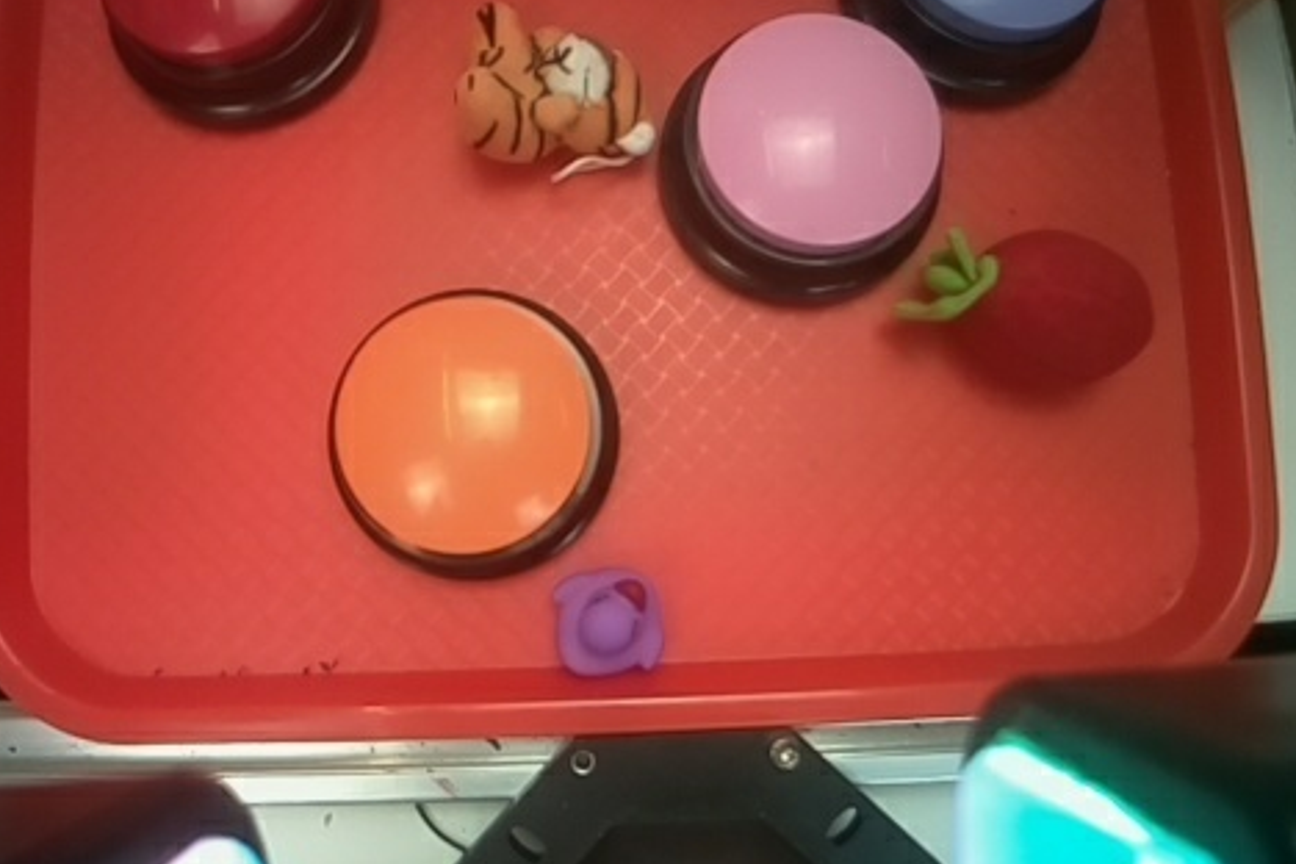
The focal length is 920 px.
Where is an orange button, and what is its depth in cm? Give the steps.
Location: (466, 416)
Edges: (473, 292), (473, 577)
Apparent size = 577 - 292 = 285 px
True size ≈ 8.2 cm
Distance = focal length * true size / apparent size = 920 * 8.2 / 285 = 26.5 cm
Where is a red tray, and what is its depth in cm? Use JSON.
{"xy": [198, 519], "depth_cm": 28.5}
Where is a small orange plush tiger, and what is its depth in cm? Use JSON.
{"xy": [541, 95], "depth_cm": 26.5}
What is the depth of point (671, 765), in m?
0.268
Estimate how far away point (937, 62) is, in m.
0.286
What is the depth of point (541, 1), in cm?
29.7
